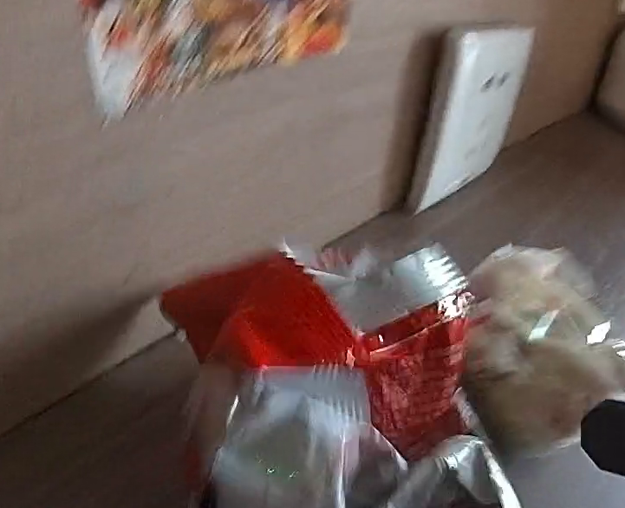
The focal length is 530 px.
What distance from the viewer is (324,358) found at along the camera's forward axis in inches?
4.06

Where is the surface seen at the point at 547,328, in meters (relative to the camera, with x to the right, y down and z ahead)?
(0.065, 0.017, 0.136)

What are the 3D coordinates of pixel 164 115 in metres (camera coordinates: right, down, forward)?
(-0.034, -0.034, 0.121)

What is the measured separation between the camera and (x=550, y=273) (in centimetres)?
15.3

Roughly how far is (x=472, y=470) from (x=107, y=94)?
0.110m

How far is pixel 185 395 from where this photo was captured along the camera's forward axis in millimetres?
149

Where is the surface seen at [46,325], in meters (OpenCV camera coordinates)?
(-0.068, 0.016, 0.123)

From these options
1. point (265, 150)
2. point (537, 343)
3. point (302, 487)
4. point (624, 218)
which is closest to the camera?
point (302, 487)

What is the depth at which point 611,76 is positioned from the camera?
0.395 metres

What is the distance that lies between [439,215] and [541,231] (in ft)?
0.182

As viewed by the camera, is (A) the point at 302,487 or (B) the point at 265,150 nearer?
(A) the point at 302,487

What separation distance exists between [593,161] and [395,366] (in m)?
0.305

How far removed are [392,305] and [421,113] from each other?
0.126 metres

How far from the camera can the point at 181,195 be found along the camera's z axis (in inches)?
5.47

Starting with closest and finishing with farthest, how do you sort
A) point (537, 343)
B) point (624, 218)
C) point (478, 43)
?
point (537, 343)
point (478, 43)
point (624, 218)

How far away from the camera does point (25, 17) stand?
0.272 ft

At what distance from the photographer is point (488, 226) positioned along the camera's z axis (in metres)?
0.242

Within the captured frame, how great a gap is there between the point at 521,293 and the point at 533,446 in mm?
42

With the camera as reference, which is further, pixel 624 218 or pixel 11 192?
pixel 624 218

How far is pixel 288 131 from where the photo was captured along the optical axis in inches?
6.25

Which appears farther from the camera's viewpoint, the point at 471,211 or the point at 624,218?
the point at 624,218

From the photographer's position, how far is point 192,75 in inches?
4.79

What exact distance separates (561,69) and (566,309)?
0.252 metres
